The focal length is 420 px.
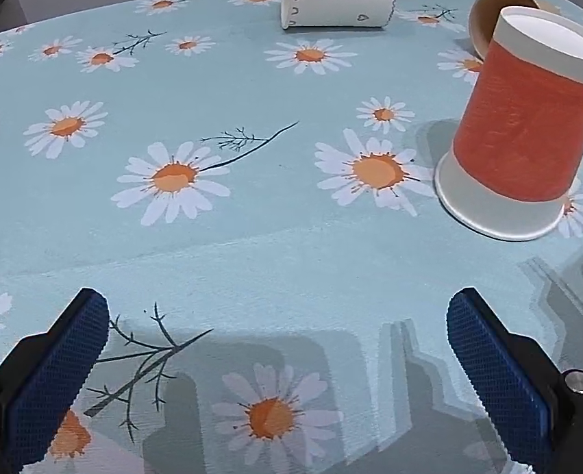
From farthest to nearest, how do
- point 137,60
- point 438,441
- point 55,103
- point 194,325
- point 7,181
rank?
point 137,60
point 55,103
point 7,181
point 194,325
point 438,441

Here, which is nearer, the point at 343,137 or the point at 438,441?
the point at 438,441

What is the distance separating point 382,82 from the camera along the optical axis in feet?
0.89

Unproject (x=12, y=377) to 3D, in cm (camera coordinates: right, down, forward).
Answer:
(-5.6, 3.1, 6.9)

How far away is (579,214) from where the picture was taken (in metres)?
0.19

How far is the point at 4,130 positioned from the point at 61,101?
0.05 metres

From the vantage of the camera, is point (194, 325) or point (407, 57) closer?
point (194, 325)

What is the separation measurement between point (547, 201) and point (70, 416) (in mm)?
213

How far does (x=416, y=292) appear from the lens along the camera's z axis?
0.544ft

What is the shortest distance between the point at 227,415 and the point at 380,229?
4.07 inches

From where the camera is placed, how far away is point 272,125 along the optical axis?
238 millimetres

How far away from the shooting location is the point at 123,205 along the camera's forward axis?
0.641 ft

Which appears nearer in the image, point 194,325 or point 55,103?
point 194,325

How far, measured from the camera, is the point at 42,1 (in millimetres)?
758

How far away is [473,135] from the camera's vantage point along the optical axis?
0.17 meters

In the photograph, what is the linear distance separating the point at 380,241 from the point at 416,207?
0.03m

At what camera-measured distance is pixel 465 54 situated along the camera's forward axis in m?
0.31

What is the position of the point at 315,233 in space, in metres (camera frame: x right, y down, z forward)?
(0.011, -0.001, 0.186)

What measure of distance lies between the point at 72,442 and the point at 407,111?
24.7 centimetres

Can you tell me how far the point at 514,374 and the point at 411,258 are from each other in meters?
0.10

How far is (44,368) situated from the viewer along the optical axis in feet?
0.25

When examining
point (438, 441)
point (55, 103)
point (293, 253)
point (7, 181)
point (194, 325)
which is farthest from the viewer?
point (55, 103)

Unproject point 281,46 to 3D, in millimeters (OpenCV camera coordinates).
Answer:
(-7, -148, 308)
